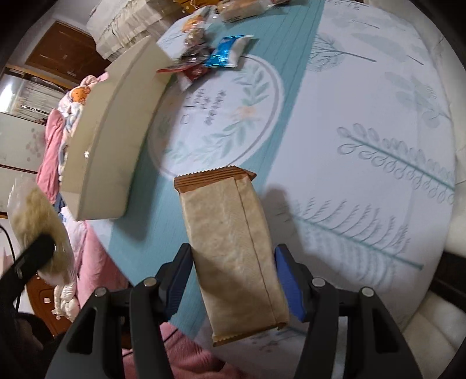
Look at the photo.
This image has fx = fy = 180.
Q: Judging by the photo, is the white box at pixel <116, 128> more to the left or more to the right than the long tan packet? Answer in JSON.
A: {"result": "left"}
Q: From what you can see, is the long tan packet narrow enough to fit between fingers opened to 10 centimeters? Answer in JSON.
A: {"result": true}
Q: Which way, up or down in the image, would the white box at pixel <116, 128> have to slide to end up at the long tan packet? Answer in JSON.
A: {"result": "down"}
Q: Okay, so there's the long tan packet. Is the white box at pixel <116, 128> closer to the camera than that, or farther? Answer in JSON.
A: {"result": "farther"}
